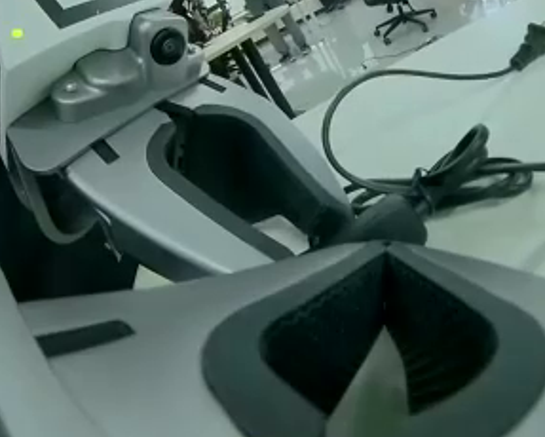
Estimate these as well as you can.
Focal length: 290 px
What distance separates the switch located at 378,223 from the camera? 0.127 m
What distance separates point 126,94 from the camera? 0.120 m
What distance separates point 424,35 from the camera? 1.872 m
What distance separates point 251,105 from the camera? 0.147 m
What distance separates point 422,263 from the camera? 0.088 m
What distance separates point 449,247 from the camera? 0.111 m
